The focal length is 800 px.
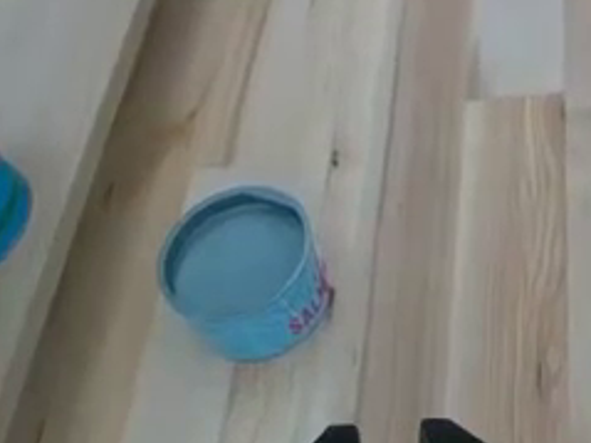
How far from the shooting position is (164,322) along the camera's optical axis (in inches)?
13.93

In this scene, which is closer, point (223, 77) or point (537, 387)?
point (537, 387)

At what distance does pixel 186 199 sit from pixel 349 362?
0.13 meters

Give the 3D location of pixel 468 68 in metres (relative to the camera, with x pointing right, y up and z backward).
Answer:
(0.083, 0.072, -0.392)

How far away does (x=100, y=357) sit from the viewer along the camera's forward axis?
35.2 centimetres

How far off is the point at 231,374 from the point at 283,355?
0.91 inches

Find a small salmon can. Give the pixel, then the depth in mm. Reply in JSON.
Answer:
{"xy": [246, 275], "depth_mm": 324}

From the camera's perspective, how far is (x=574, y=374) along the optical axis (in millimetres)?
285

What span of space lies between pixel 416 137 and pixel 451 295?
88 millimetres

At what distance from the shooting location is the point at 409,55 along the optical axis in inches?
16.13

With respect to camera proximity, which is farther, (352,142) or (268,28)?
(268,28)

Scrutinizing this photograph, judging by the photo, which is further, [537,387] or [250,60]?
[250,60]

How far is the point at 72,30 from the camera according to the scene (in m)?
0.42

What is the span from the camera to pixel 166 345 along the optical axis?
34.6 cm

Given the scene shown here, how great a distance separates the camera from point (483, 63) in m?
0.39

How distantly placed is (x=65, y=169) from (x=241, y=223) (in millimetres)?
87

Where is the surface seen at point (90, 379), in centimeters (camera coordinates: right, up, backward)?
(-9.0, -6.9, -34.7)

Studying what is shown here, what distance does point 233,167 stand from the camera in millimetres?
399
